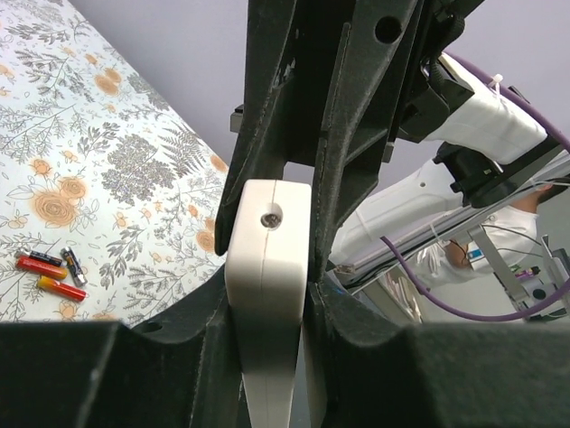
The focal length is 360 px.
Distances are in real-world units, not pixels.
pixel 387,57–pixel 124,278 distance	38 centimetres
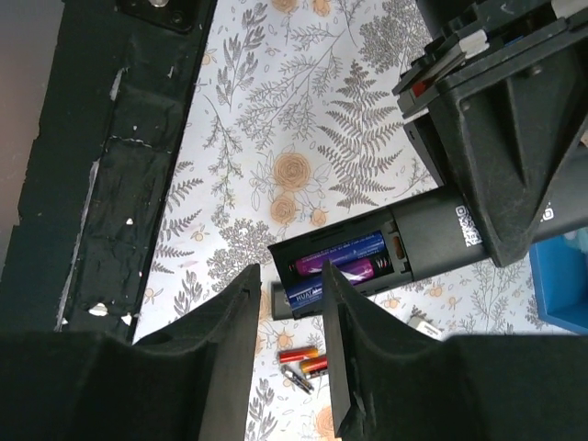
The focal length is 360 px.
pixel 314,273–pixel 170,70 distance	28 centimetres
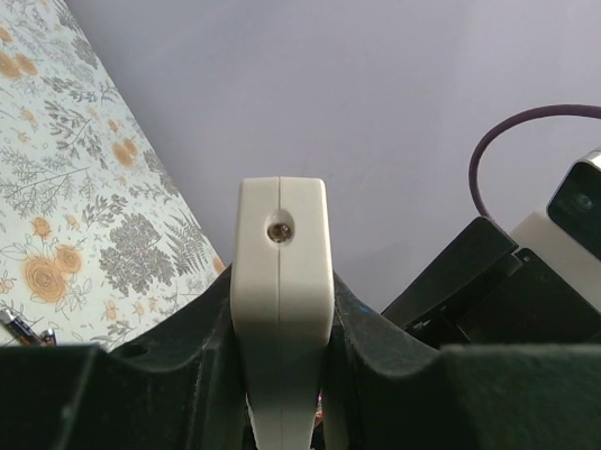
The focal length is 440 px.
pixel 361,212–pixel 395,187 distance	7 centimetres
